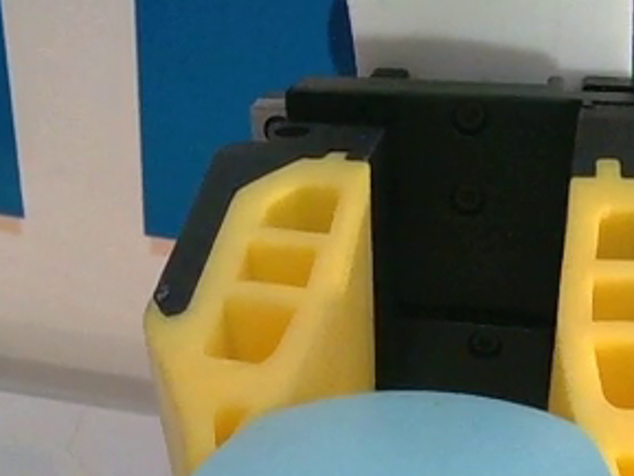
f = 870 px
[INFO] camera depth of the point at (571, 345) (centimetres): 11
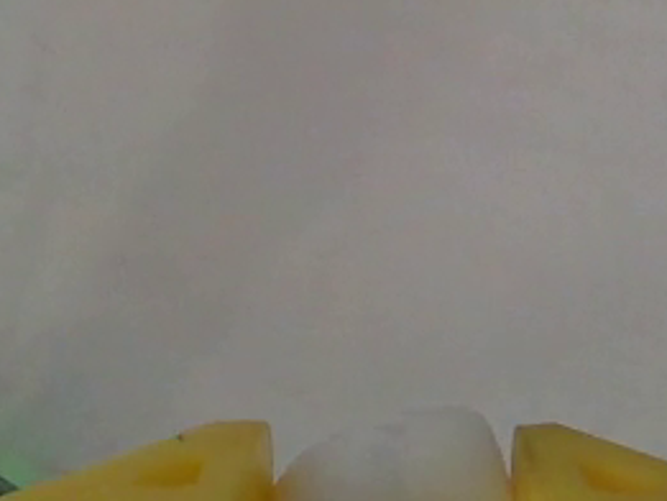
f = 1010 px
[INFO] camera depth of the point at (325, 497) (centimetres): 9
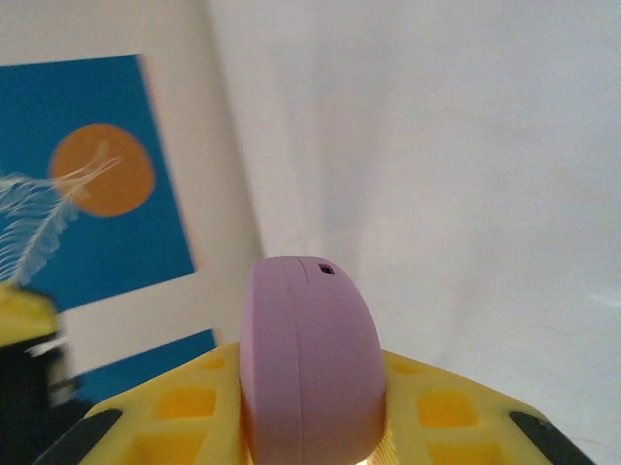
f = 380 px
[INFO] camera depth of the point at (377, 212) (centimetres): 34
